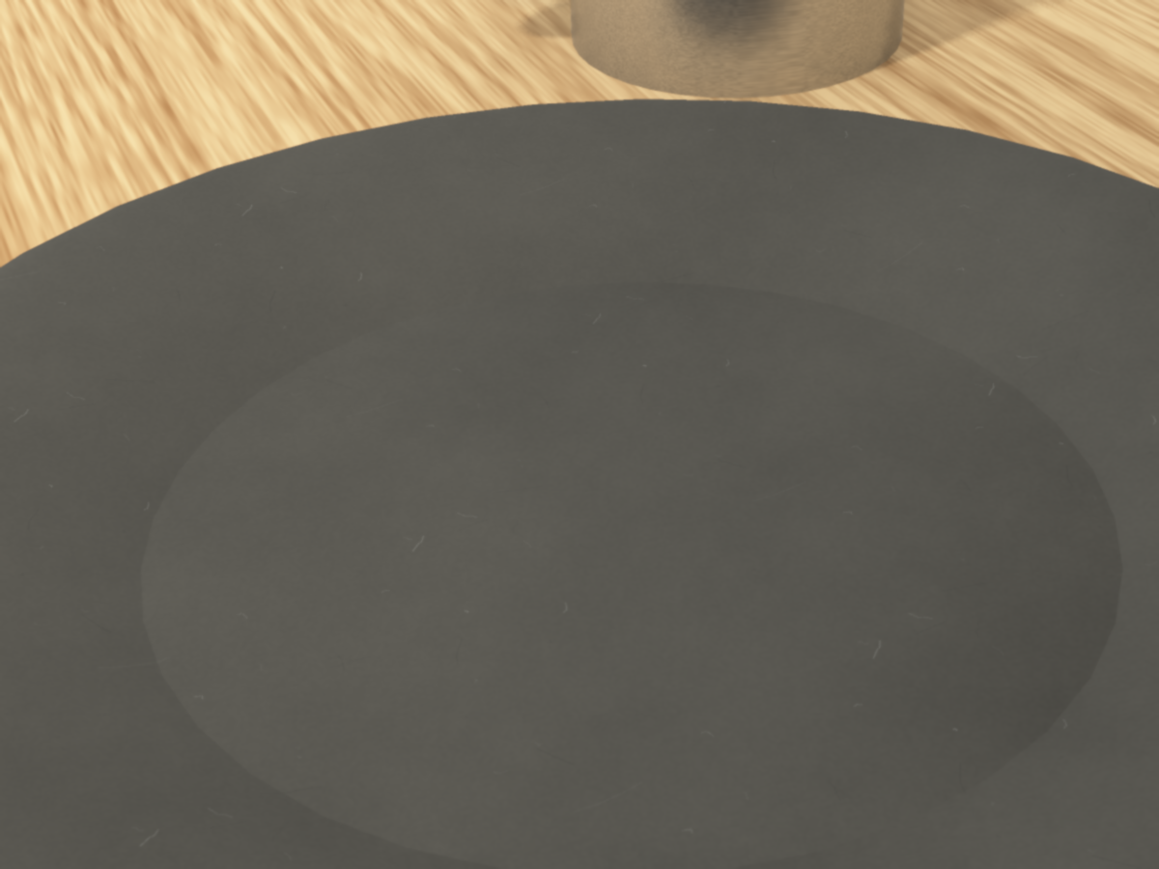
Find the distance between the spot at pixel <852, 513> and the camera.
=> Roughly 28.5 centimetres.
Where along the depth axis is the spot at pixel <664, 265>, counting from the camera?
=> Roughly 34.9 centimetres.
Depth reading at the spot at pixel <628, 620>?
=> Roughly 26.7 centimetres.
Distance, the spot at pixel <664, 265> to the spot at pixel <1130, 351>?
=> Roughly 8.5 centimetres.
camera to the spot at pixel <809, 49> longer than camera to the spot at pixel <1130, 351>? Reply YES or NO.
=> YES.
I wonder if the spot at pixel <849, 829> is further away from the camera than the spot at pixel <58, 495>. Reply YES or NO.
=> NO.
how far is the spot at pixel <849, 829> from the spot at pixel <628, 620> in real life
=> Roughly 4.9 centimetres.
